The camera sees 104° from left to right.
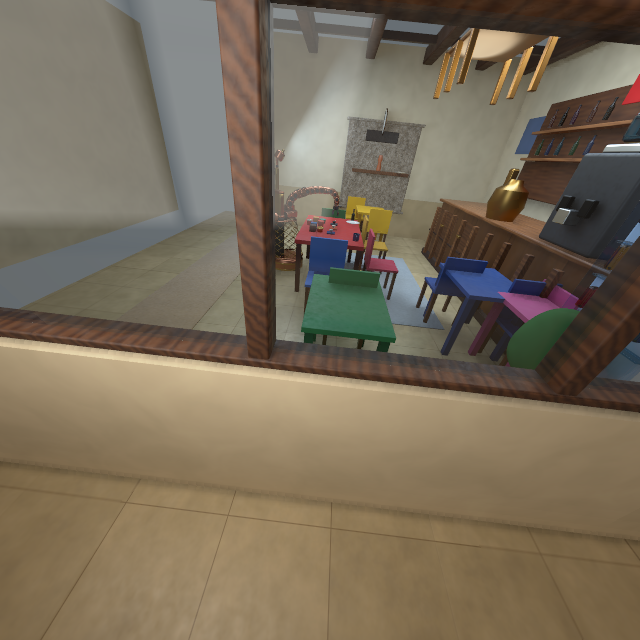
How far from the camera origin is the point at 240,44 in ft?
1.555

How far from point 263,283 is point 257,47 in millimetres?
494

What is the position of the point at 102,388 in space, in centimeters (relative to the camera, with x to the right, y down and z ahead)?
(-87.0, 27.4, 100.1)

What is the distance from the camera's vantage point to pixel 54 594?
1.050 m

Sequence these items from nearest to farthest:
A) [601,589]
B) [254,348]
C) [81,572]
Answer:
[254,348], [81,572], [601,589]

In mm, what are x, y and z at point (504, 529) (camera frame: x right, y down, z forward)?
(1022, 1161, 1386)

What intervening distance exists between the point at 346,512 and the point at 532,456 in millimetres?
954

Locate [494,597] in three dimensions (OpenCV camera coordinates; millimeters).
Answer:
(810, 1288, 1161)

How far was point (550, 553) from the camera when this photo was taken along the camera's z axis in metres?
1.316

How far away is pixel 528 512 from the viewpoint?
131.3cm

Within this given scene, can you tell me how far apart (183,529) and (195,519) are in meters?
0.060

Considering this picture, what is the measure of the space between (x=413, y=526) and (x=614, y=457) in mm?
952

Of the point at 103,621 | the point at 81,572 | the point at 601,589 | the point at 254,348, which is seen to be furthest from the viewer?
the point at 601,589

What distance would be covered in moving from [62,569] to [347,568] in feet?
4.203

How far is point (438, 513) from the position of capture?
1.397 metres

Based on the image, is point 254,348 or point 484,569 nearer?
point 254,348

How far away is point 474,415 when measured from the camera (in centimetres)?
92.7

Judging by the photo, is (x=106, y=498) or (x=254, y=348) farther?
(x=106, y=498)

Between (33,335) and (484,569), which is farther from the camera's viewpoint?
(484,569)

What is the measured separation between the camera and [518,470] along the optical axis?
3.623 ft

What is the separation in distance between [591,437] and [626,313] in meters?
0.533

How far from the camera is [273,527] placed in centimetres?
130.1

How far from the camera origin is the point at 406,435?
102.4 centimetres
